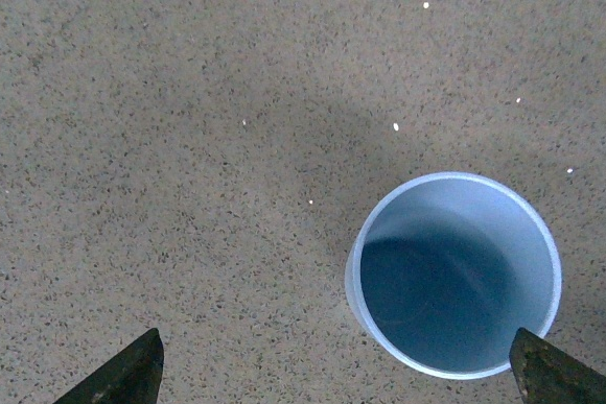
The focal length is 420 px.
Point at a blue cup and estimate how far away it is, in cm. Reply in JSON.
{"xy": [452, 268], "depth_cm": 23.9}
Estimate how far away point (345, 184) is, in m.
0.266
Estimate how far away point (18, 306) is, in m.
0.249
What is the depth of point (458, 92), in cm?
27.9
